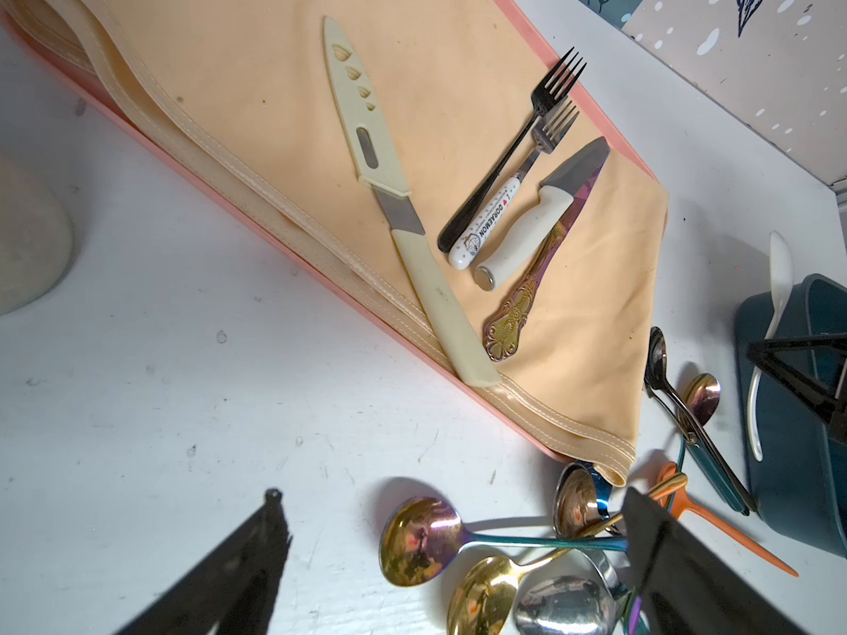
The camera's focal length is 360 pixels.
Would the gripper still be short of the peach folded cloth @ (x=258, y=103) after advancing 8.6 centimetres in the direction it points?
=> yes
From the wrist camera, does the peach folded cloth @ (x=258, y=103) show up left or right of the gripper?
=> Left, that's it.
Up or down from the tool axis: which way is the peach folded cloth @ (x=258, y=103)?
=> The gripper should go up.
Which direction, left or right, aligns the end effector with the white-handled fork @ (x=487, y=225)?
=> Right!
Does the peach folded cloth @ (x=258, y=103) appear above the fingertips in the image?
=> Yes.
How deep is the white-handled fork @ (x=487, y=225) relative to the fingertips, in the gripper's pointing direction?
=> 17.1 centimetres more.
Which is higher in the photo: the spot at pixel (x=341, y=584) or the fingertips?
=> The fingertips are higher in the photo.
